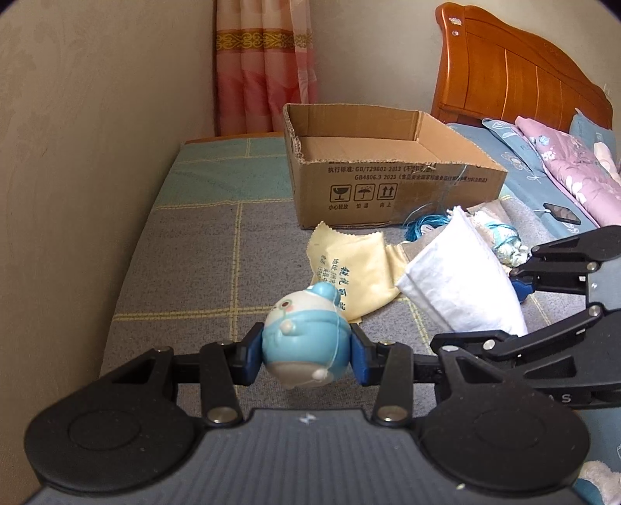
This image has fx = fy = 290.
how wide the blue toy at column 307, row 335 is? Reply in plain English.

Approximately 0.040 m.

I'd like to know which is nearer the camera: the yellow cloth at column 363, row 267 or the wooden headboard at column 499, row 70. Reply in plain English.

The yellow cloth is nearer the lens.

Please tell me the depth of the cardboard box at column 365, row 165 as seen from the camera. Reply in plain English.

Estimated at 0.248 m.

